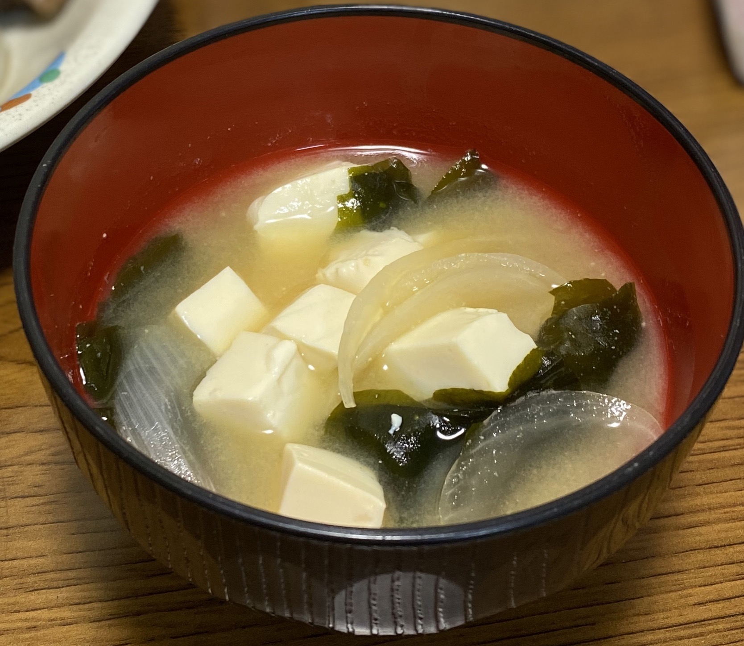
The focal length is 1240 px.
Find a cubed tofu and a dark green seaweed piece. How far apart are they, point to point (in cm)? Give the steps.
Cubed tofu: at (456, 352), depth: about 20.3 cm
Dark green seaweed piece: at (398, 430), depth: about 20.0 cm
Offset across the image: about 1.6 cm
Depth offset = 20.3 - 20.0 = 0.3 cm
Total distance = sqrt(offset across the image^2 + depth offset^2) = sqrt(1.6^2 + 0.3^2) = 1.6 cm
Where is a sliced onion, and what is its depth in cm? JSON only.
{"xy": [542, 453], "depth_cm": 20.1}
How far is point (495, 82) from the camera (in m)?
0.242
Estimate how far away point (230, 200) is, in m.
0.252
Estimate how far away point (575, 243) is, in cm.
24.3
